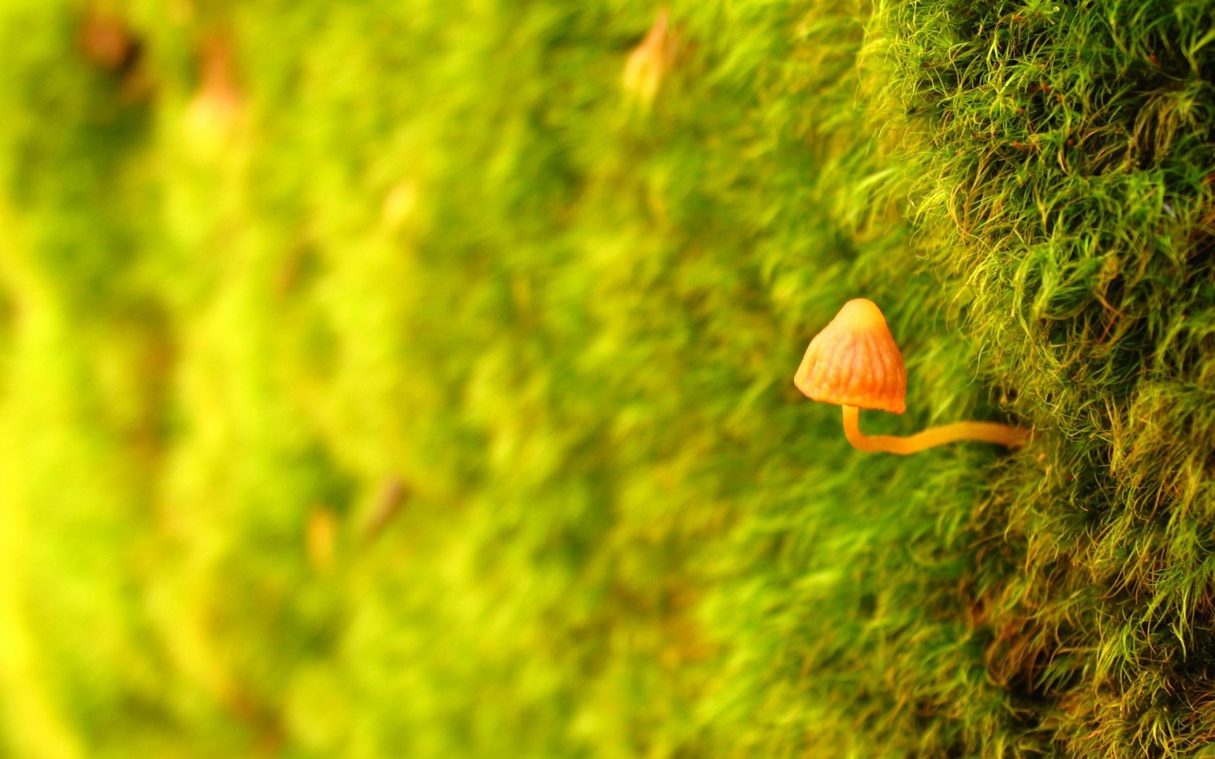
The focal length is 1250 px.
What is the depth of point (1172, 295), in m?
0.10
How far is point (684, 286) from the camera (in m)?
0.15
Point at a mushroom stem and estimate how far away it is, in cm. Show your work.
Position in the image: (931, 435)
Edge pixels: (843, 432), (1033, 435)
Size in the image = sqrt((1033 - 843)^2 + (435 - 432)^2) = 190 px
Real size: about 1.8 cm
Distance from the camera = focal length * real size / size in the image = 1250 * 1.8 / 190 = 11.8 cm
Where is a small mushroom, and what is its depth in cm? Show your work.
Position in the image: (879, 382)
Edge pixels: (810, 341), (1019, 446)
Size in the image = sqrt((1019 - 810)^2 + (446 - 341)^2) = 234 px
Real size: about 2.0 cm
Distance from the camera = focal length * real size / size in the image = 1250 * 2.0 / 234 = 10.7 cm
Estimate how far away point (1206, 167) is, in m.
0.10
